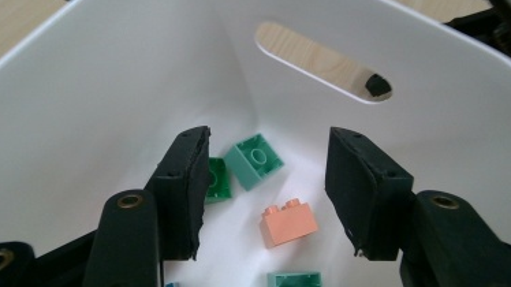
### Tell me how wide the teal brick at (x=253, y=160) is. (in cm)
Close to 3.4cm.

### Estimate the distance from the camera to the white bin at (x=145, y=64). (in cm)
Its depth is about 16.6cm.

